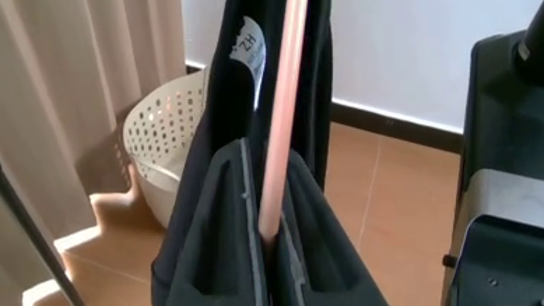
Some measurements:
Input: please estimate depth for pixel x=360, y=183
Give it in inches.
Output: 62.0 inches.
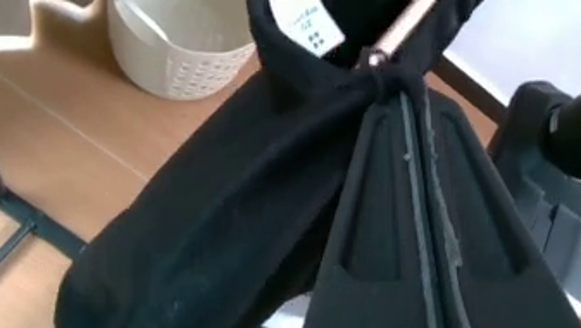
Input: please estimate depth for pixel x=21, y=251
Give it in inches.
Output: 48.2 inches.
